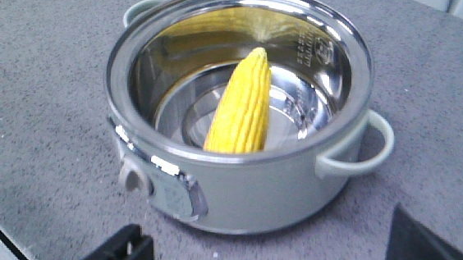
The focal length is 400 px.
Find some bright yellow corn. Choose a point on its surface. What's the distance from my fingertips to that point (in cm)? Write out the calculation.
Where the fingertips would meet: pixel (270, 250), depth: about 11.7 cm
Bright yellow corn: pixel (240, 124), depth: about 36.6 cm
Ahead = object depth - fingertip depth = 36.6 - 11.7 = 24.9 cm
Right of the fingertips: about -2.1 cm
Down from the fingertips: about -4.6 cm
Total distance = sqrt(ahead^2 + right^2 + down^2) = sqrt(24.9^2 + (-2.1)^2 + (-4.6)^2) = 25.4 cm
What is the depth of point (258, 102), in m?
0.393
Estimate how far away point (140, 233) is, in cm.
10.6
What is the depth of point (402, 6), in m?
0.648
